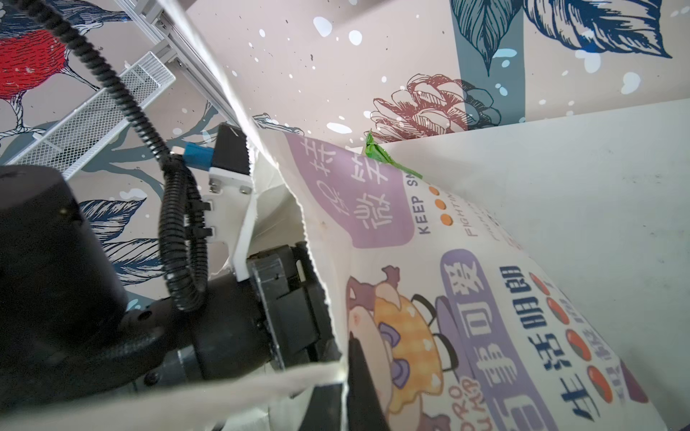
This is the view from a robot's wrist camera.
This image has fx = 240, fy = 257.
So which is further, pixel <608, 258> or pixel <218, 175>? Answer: pixel <608, 258>
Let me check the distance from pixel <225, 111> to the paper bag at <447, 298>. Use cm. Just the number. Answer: 70.8
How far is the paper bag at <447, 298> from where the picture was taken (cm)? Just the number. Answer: 13.0
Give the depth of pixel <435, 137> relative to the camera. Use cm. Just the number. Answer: 47.9
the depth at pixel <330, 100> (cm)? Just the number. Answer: 53.8
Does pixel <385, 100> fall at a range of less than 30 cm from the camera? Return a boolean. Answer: False
